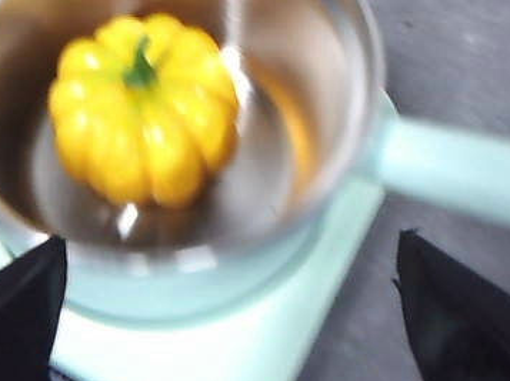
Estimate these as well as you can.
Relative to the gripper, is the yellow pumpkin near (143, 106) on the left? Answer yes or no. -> yes
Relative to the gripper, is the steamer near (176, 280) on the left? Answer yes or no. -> yes
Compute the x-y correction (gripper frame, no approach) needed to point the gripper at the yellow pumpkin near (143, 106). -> Move 1.3in left and 0.8in down.
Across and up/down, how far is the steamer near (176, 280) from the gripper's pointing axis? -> Shift 0.7in left and 1.8in down.
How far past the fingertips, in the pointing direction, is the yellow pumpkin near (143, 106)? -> Looks like 5.0in.
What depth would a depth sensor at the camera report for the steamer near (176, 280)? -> 7.5in from the camera.
